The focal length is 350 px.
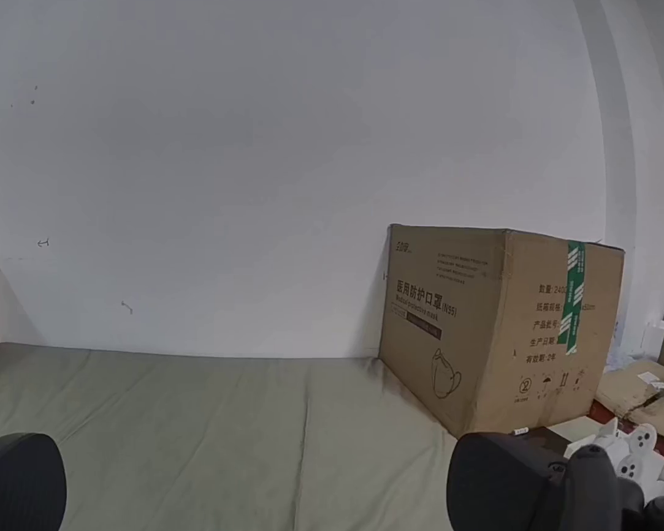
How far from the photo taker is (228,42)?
103.8 cm

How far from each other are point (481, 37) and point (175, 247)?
1578 millimetres

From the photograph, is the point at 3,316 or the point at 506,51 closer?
the point at 3,316

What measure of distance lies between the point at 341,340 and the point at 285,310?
242 mm

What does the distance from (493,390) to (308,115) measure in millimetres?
1006

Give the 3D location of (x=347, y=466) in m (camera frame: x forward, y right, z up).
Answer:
(0.622, 0.048, -0.395)

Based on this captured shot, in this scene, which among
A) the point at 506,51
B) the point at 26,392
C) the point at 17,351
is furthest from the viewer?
the point at 506,51

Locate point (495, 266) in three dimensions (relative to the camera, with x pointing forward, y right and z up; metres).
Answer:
(0.723, 0.360, -0.001)

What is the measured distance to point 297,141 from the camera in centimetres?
114.5

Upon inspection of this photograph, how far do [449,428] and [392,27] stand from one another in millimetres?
1390

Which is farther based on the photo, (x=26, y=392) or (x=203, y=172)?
(x=203, y=172)

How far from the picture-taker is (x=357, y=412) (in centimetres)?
85.2

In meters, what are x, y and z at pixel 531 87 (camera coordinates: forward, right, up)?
(1.384, 0.996, 0.825)

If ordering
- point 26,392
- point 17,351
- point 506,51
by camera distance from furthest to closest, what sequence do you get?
1. point 506,51
2. point 17,351
3. point 26,392

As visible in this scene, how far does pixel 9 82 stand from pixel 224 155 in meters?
0.96

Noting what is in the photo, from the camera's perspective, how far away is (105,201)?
0.99 meters

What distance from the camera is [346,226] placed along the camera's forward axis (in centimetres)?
122.5

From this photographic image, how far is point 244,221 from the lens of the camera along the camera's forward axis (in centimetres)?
112.7

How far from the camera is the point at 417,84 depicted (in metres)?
1.23

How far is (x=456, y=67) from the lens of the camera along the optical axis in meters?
1.27

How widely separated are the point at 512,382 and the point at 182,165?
1.15m

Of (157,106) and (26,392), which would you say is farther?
(157,106)

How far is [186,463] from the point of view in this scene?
55.1cm
